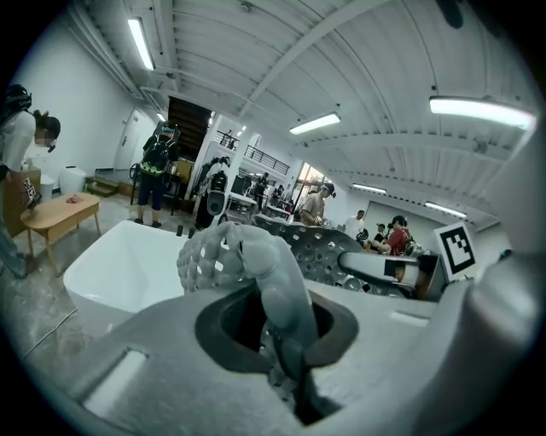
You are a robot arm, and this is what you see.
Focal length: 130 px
Question: What is the depth value of pixel column 344, row 162? Roughly is fine.
Answer: 317 cm.

Question: Which object has the greater depth, pixel column 243, row 200 or pixel column 278, row 323?
Answer: Pixel column 243, row 200.

Question: Estimate the distance from the camera to pixel column 289, row 101. Roughly is fine.
Answer: 177 cm.

Question: Straight-line distance, pixel column 344, row 162 to pixel column 306, row 253? Roughly is fine.
Answer: 385 cm.

